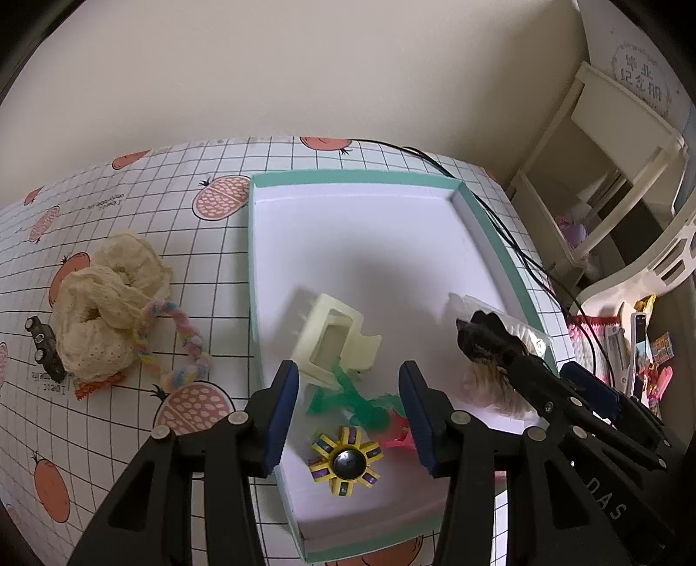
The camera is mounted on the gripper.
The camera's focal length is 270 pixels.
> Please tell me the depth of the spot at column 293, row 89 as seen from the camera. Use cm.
27.5 centimetres
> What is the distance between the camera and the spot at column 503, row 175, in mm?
414 millimetres
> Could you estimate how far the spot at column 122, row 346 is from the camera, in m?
0.129 metres
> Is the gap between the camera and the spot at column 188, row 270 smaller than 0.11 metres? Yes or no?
no
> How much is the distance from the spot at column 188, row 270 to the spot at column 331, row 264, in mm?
121 millimetres
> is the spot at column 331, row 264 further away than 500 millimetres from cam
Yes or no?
no
